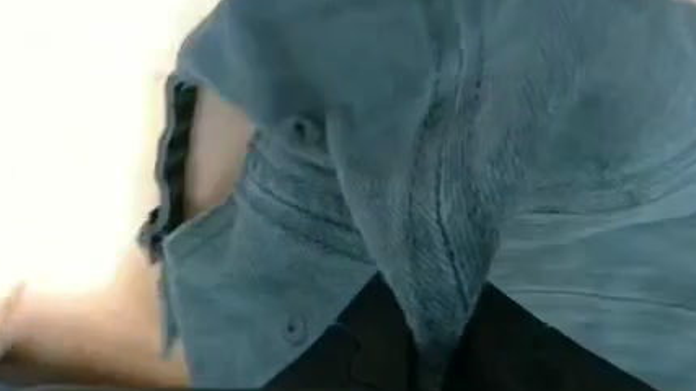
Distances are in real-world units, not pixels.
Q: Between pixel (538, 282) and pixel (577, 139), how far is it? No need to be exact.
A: Approximately 5 centimeters
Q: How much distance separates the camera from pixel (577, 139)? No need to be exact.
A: Approximately 15 centimeters
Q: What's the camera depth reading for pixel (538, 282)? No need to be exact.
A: Approximately 17 centimeters
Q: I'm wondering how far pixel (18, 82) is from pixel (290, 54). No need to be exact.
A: Approximately 10 centimeters
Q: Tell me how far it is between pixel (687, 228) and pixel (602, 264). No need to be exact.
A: Approximately 3 centimeters
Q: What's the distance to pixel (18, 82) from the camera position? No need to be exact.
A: Approximately 17 centimeters
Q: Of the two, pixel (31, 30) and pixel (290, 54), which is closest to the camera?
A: Pixel (290, 54)
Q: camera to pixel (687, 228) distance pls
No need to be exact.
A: Approximately 17 centimeters
